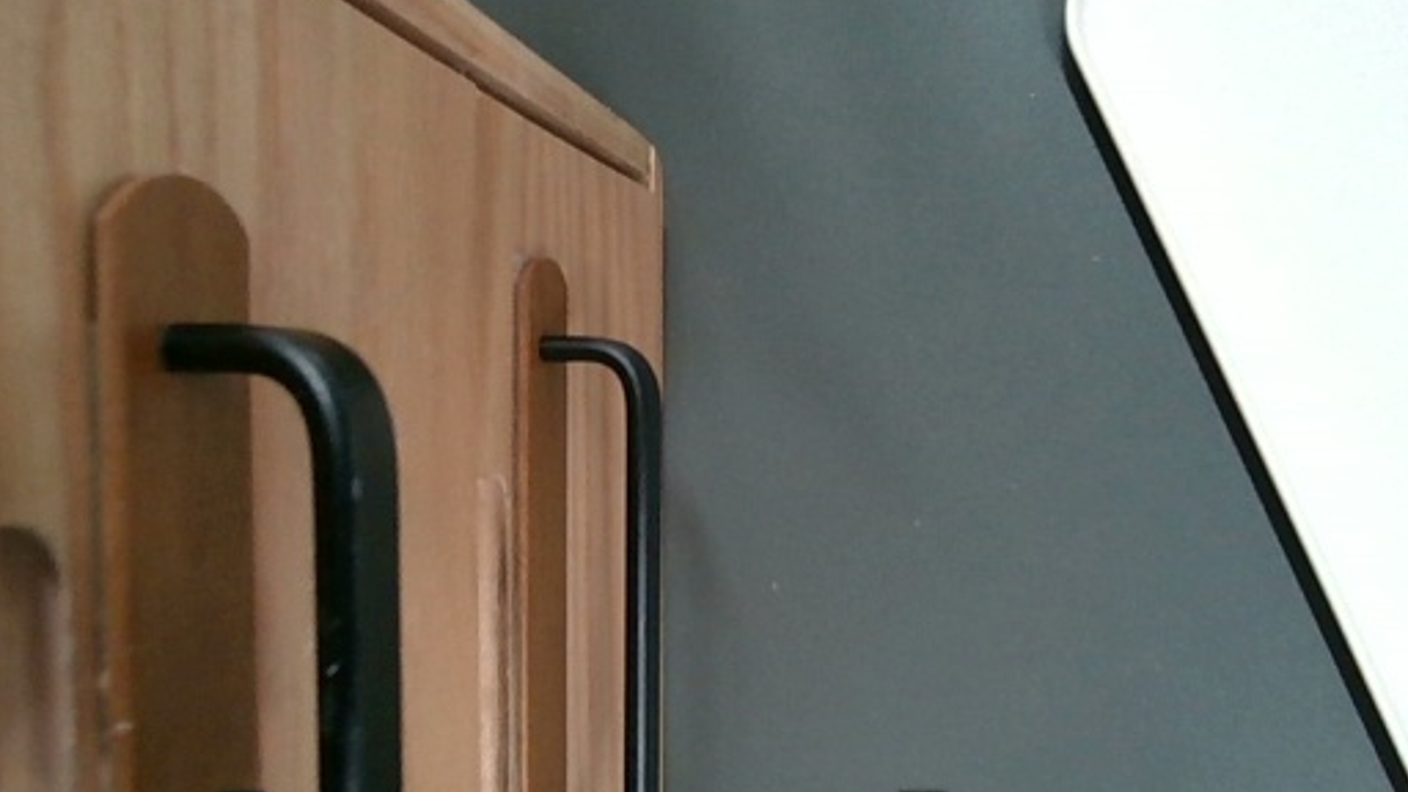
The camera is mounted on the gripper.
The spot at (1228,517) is 0 mm above the tabletop.
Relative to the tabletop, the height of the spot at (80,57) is 294 mm.
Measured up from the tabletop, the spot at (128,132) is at 286 mm.
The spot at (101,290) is 294 mm above the tabletop.
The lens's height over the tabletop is 408 mm.
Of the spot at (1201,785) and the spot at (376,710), the spot at (1201,785) is lower.
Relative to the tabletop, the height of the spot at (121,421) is 292 mm.
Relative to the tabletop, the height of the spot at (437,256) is 189 mm.
